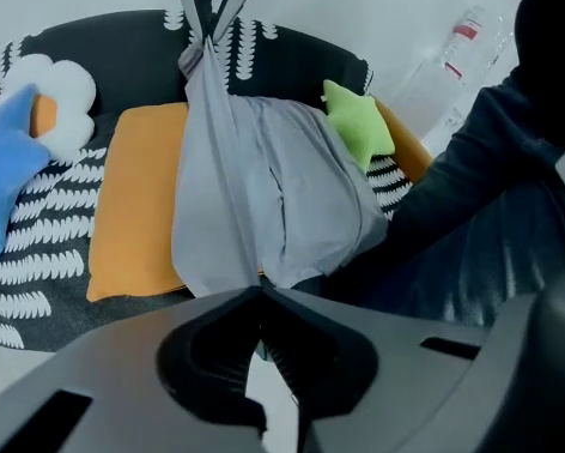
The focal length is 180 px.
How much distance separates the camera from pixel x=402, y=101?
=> I'd say 31.9 in.
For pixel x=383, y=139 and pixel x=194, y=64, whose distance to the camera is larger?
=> Pixel x=383, y=139, by depth.
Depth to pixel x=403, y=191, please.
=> Depth: 22.5 in.
